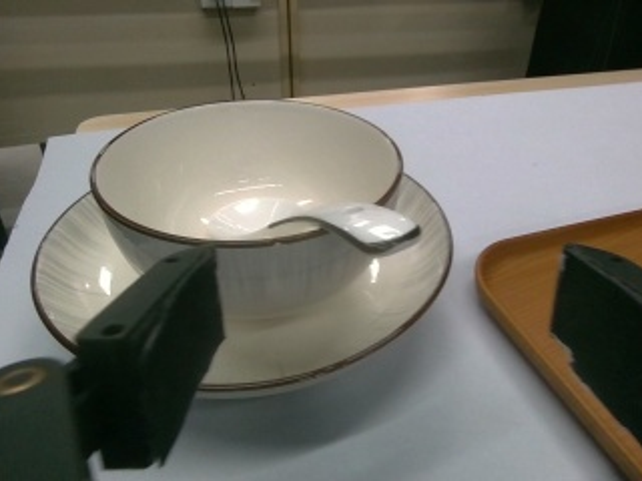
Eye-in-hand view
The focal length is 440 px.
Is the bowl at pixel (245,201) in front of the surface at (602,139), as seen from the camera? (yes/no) yes
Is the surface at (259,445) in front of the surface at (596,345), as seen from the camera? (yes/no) no
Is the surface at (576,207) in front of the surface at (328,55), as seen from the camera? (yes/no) yes
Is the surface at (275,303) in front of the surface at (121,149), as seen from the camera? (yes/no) yes
